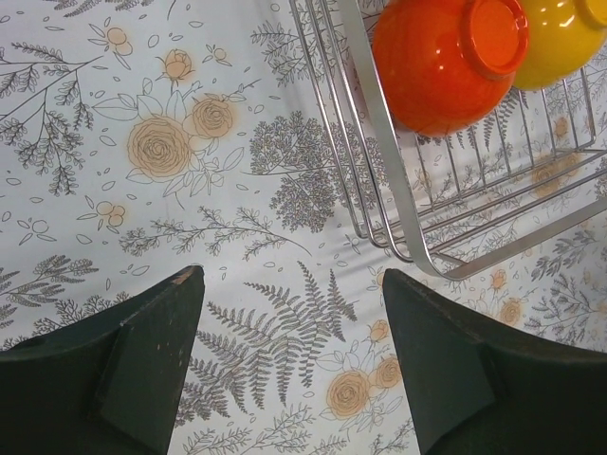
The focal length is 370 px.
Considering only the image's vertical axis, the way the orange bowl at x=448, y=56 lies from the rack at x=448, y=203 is up.
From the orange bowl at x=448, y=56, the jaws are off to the left as seen in the photo.
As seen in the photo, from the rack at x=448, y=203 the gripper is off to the left.
